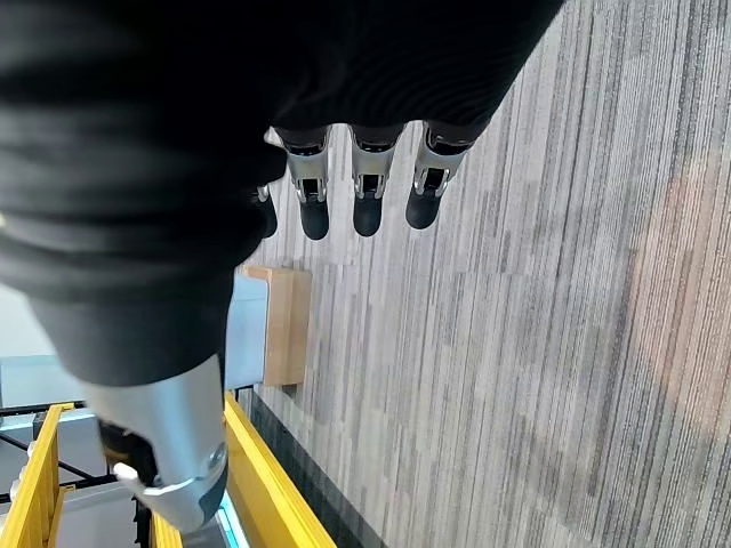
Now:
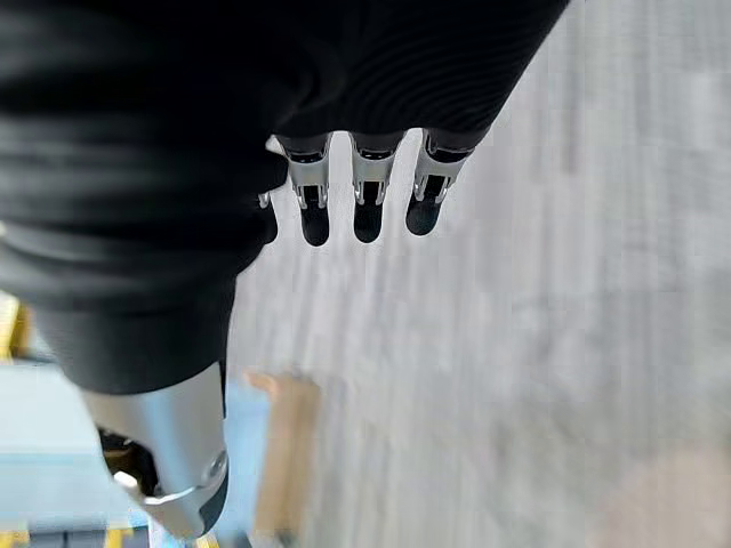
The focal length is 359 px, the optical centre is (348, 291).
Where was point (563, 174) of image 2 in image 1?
hidden
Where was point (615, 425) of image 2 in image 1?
[535, 258]
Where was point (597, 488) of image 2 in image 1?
[520, 308]
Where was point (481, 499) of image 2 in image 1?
[440, 332]
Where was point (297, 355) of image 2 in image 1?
[293, 247]
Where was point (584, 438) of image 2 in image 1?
[512, 273]
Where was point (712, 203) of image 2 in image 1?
[626, 49]
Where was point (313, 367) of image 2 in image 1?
[308, 255]
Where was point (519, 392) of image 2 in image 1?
[468, 245]
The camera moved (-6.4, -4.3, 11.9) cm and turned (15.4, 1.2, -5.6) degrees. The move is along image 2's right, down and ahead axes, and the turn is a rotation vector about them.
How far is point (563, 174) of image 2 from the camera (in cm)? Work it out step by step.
Match in image 1: hidden, so can't triangulate
Depth by eye ≈ 62.0 cm
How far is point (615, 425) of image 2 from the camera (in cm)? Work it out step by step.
Match in image 1: (535, 258)
Lens distortion: small
Without the rotation = (535, 258) rotated by (-15.4, -1.2, 5.6) degrees = (526, 373)
Disparity in x = 526 - 615 = -89 px
Pixels from centre = 526 - 348 = 178 px
Depth = (focal length × move right - pixels from centre × move ahead) / disparity = (359 × (-6.4) - 178 × 11.9) / (-89) = (-2297.6 - 2118.2) / (-89) = -4415.8 / (-89) = 49.6 cm
